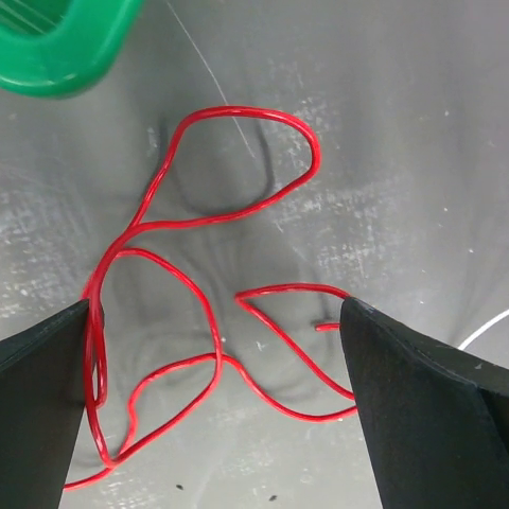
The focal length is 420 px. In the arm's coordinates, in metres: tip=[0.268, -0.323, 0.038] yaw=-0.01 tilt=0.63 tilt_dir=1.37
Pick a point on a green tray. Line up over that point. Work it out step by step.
Green tray: pixel (32, 47)
Where the gripper would land: (211, 288)
Error right in the picture ≈ -0.043 m
Error up in the picture ≈ 0.077 m
Picture right, in the arm's axes = (cos(yaw), sin(yaw)) = (cos(-0.01), sin(-0.01)) = (1.000, -0.010)
Picture up, in the arm's axes = (-sin(yaw), cos(yaw)) = (0.010, 1.000)
Move = error right × picture right + error up × picture up = -0.043 × (1.000, -0.010) + 0.077 × (0.010, 1.000) = (-0.042, 0.077) m
Goal = tip + move = (0.268, -0.323) + (-0.042, 0.077) = (0.226, -0.246) m
Length of the move = √((-0.042)² + 0.077²) = 0.088 m
Lined up before moving (within 0.02 m)? 0.088 ≥ 0.02, so no
